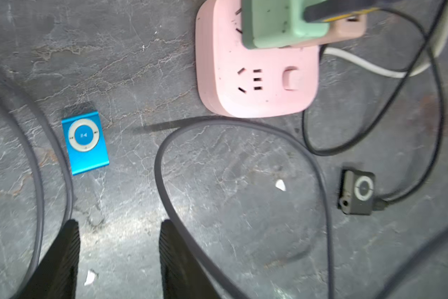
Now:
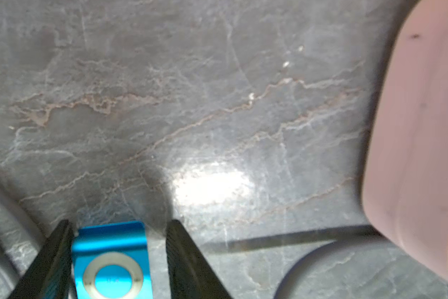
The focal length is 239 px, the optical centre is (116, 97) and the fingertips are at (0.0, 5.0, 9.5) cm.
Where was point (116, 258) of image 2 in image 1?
[84, 121]
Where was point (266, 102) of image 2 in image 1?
[150, 49]
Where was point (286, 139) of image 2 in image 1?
[162, 67]
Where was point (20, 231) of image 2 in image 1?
[33, 120]
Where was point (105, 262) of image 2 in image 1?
[79, 123]
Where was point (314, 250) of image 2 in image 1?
[185, 125]
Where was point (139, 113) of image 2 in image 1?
[94, 54]
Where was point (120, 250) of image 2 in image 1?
[87, 117]
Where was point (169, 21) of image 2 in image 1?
[104, 13]
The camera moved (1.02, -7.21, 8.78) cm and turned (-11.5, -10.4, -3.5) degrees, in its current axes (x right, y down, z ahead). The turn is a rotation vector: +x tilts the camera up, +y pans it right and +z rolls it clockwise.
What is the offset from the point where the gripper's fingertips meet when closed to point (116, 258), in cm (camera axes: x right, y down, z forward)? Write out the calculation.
Same point in image 1: (84, 121)
Lens distortion: small
With the camera's turn undone = (84, 121) rotated by (11.5, 10.4, 3.5) degrees = (128, 72)
Parallax in y = 72 − 258 = -186 px
Pixels from centre = 72 − 97 = -25 px
Depth = (focal length × move down − pixels from centre × move ahead) / parallax = (239 × (-7.21) − (-25) × 8.78) / (-186) = (-1723.19 − (-219.5)) / (-186) = -1503.69 / (-186) = 8.1 cm
Right of the camera ≈ 0.0 cm
Down from the camera ≈ 5.1 cm
From the fingertips = (right, down, depth) − fingertips = (0.0, 5.1, 8.1) − (0.0, 5.0, 9.5) = (0.0, 0.1, -1.4) cm
Between the fingers? yes
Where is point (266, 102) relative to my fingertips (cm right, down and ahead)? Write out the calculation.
Same point in image 1: (150, 49)
Lens distortion: small, but non-square pixels can throw off triangulation
Depth ≈ 8.6 cm
Right of the camera = (x − centre x) × depth / focal length = (266 − 116) × 8.6 / 239 = 5.4 cm
Down from the camera = (y − centre y) × depth / focal length = (102 − 97) × 8.6 / 239 = 0.2 cm
From the fingertips = (right, down, depth) − fingertips = (5.4, 0.2, 8.6) − (0.0, 5.0, 9.5) = (5.4, -4.8, -0.9) cm
Between the fingers? no
